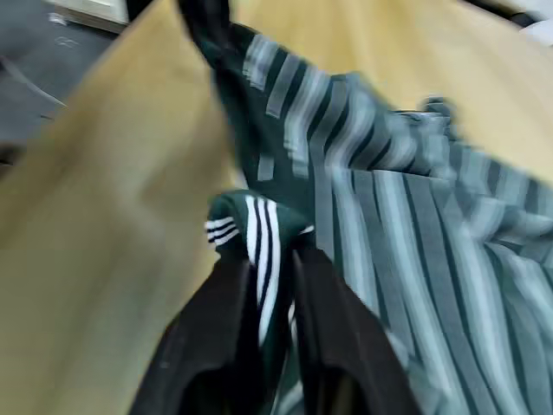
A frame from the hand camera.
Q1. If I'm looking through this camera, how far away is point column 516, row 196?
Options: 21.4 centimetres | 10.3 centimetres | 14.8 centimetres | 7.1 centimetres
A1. 21.4 centimetres

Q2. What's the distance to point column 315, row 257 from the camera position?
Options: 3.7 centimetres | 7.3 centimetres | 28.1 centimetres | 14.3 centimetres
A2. 7.3 centimetres

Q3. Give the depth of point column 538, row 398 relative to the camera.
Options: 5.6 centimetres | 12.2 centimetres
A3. 12.2 centimetres

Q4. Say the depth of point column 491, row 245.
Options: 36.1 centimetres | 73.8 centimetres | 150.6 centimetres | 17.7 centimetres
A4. 17.7 centimetres

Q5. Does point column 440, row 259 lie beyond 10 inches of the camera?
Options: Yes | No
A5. No

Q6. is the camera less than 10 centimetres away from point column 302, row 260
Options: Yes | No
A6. Yes

